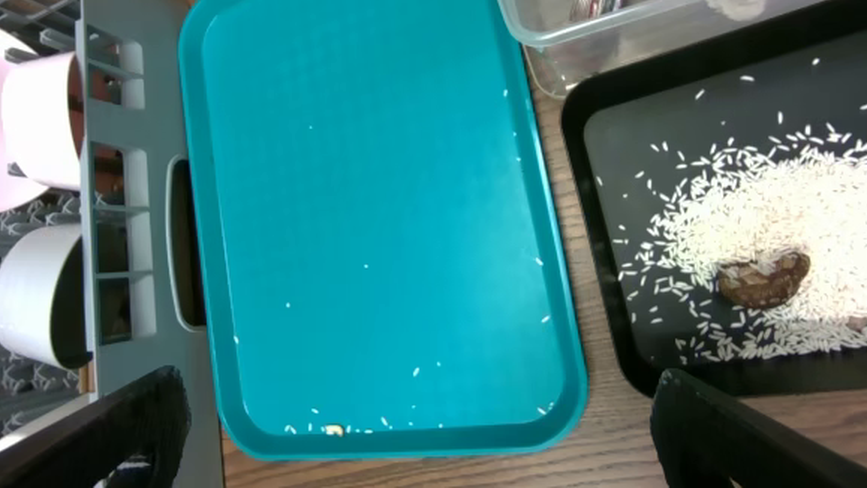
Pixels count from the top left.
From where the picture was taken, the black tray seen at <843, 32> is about 0.262m away.
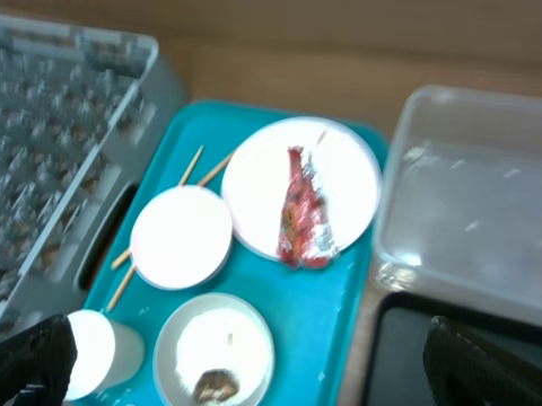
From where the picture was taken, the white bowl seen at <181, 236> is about 0.424m away.
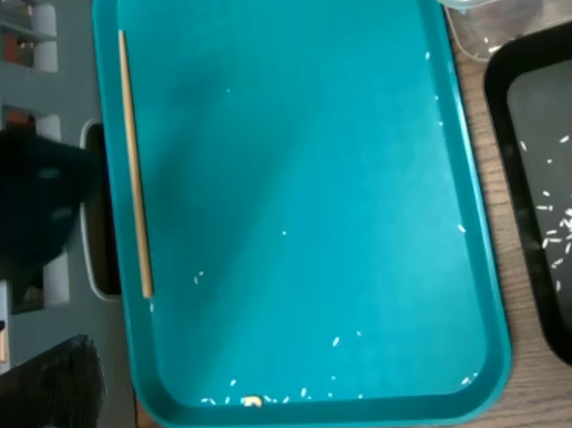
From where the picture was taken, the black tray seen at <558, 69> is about 0.305m away.
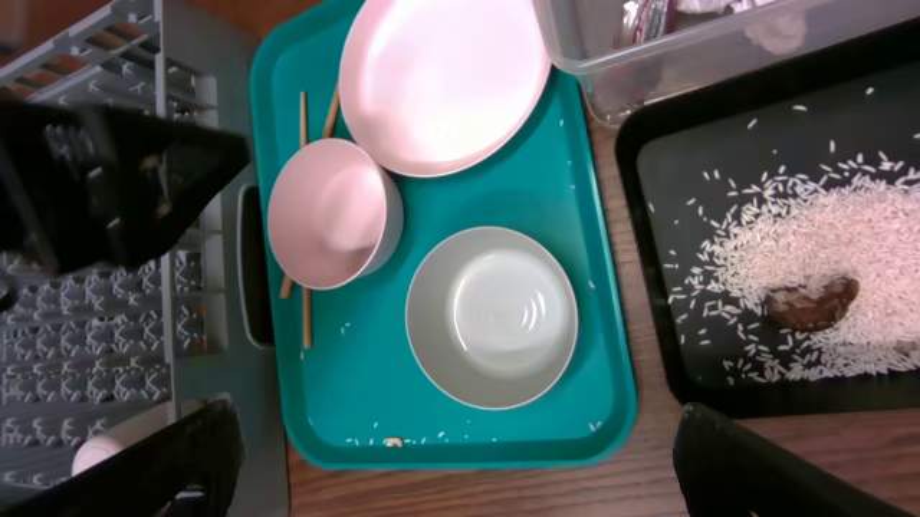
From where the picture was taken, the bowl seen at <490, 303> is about 0.349m away.
